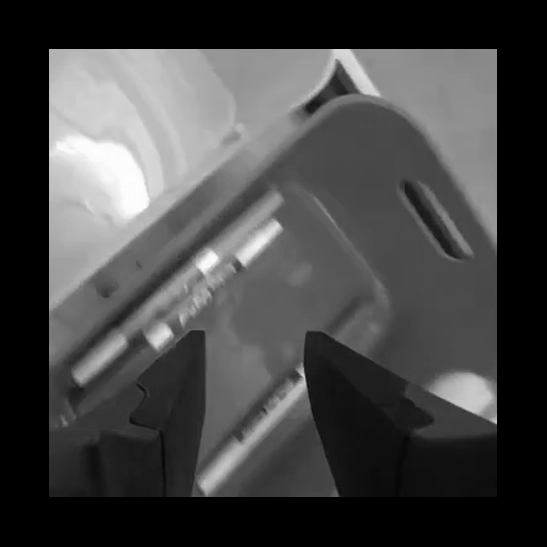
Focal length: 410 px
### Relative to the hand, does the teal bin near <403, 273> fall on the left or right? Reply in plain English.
In the photo, the teal bin near <403, 273> is found to the right of the gripper.

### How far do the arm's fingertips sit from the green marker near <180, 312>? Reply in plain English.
The green marker near <180, 312> lies roughly 93 millimeters from the fingertips.

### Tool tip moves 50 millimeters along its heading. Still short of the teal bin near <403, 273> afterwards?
Yes

